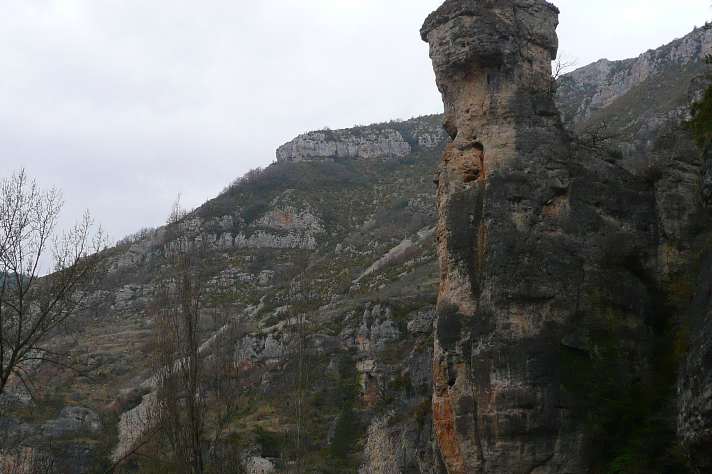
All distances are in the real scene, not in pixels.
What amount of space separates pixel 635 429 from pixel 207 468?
19935 millimetres

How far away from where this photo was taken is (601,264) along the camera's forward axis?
110 ft

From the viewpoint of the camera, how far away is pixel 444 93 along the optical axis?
120 ft

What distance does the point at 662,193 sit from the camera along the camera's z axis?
1385 inches

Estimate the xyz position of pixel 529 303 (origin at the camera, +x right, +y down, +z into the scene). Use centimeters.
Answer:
(686, 265, 3223)

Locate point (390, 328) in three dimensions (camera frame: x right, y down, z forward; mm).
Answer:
(2384, 6443, 56643)

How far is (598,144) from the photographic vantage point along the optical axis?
122 ft

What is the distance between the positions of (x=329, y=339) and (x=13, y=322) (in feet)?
152

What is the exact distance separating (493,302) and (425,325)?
21.4m

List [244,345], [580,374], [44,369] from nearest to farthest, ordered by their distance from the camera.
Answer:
[44,369]
[580,374]
[244,345]

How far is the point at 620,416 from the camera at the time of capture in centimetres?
3153

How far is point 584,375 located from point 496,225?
690cm

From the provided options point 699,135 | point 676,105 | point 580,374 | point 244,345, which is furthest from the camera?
point 676,105

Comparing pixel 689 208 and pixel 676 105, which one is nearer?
pixel 689 208

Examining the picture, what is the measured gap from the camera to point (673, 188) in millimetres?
35139

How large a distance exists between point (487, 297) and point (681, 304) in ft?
26.9

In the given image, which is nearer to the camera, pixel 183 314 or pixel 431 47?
pixel 183 314

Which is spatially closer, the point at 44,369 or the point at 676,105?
the point at 44,369

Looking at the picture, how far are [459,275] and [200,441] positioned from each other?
18.3 meters

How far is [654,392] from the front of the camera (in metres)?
31.9

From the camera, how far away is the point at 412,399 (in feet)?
158

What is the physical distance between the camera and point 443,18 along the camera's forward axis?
3611cm

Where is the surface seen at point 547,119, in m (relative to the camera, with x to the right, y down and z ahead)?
(8.13, -4.95, 35.29)
